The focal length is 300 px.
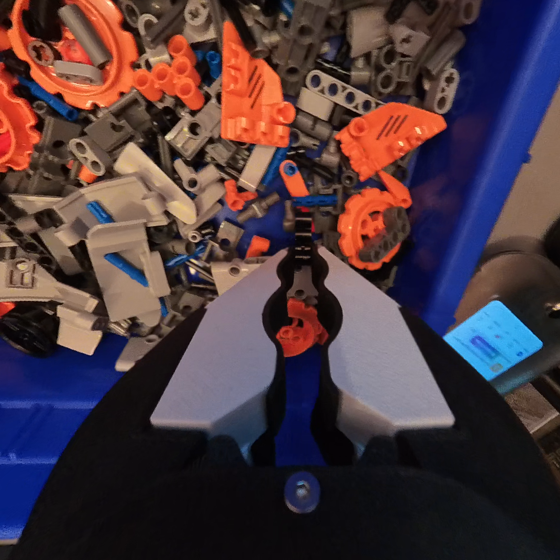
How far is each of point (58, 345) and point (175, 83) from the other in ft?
0.53

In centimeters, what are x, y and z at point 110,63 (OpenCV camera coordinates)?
(-6.1, -8.0, 11.8)

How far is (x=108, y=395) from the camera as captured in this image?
0.07 meters

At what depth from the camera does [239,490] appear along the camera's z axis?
1.97 inches

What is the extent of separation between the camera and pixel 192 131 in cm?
13.1

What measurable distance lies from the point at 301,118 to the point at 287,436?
0.483 feet

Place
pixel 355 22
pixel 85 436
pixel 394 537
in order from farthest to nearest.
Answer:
1. pixel 355 22
2. pixel 85 436
3. pixel 394 537

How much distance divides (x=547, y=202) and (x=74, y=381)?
10.89 inches

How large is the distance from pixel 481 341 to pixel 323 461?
0.13 metres

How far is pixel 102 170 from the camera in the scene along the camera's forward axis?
13.7 centimetres

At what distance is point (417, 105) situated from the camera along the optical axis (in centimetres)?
13.0

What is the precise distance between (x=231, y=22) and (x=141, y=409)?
0.13 meters

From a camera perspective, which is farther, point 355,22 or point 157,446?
point 355,22

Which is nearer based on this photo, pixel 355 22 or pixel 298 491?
pixel 298 491

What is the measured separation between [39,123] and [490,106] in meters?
0.17

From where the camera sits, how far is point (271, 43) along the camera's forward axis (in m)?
0.11

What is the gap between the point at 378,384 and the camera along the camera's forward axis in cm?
6.9

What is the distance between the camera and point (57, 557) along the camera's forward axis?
0.05m

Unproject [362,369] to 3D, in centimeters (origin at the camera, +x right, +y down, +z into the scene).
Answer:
(2.1, 2.2, 7.3)

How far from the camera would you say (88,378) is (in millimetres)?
173

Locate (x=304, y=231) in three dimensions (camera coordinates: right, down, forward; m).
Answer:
(0.012, -0.022, 0.139)

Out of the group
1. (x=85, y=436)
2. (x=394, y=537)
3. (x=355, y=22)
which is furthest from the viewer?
(x=355, y=22)

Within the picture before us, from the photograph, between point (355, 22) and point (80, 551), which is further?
point (355, 22)
